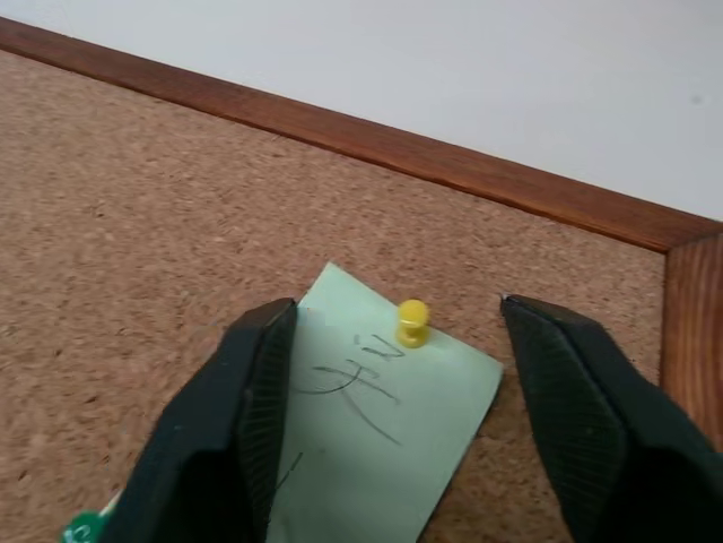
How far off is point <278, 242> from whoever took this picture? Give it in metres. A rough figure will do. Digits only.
0.12
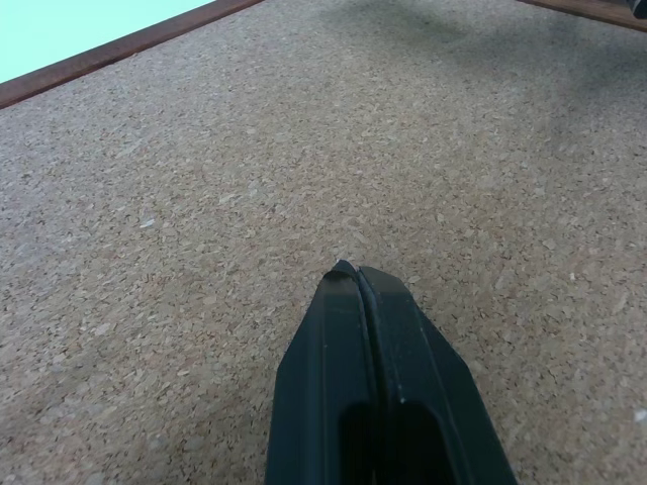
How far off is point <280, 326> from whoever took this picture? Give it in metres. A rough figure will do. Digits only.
0.10
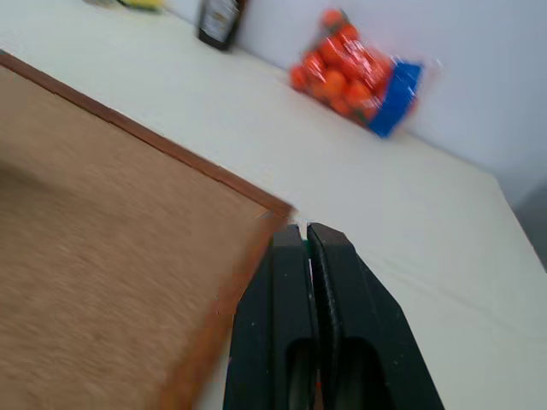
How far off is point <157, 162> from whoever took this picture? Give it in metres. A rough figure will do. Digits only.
0.27
